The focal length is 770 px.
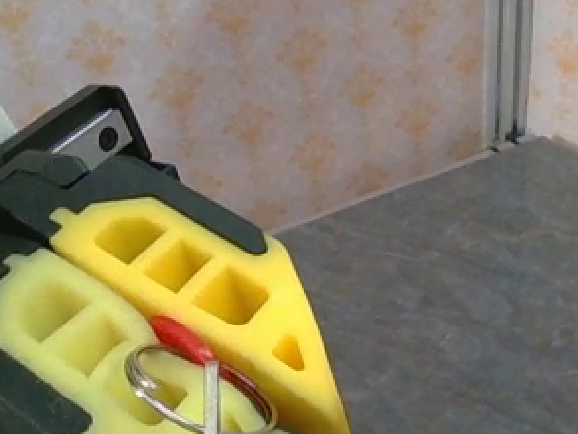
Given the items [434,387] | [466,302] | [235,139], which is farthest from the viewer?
[235,139]

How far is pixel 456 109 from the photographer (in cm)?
96.2

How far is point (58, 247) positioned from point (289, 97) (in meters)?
0.727

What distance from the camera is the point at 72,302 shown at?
5.12 inches

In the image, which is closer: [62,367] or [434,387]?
[62,367]

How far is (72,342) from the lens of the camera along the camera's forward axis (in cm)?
12.2

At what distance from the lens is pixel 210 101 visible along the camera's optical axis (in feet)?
2.651

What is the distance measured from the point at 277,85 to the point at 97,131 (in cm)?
67.0

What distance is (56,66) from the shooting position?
71.6 cm

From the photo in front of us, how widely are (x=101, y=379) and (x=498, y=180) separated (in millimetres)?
785

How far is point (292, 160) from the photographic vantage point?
88.6cm

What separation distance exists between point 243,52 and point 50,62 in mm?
200

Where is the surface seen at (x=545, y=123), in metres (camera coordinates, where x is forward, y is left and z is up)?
(0.948, -0.303, 0.112)

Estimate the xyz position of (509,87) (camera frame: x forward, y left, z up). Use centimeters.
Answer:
(95.5, -26.4, 15.6)

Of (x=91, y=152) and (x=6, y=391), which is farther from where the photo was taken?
(x=91, y=152)

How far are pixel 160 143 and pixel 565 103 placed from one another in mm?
464

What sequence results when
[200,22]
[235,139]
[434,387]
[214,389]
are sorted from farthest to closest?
[235,139]
[200,22]
[434,387]
[214,389]

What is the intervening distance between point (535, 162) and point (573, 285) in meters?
0.222

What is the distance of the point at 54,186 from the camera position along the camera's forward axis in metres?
0.147

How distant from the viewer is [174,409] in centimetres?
11.9

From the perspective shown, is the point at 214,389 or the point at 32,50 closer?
the point at 214,389

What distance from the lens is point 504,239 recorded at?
0.763 m

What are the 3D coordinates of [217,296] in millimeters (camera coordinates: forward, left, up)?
(132, 12, -14)
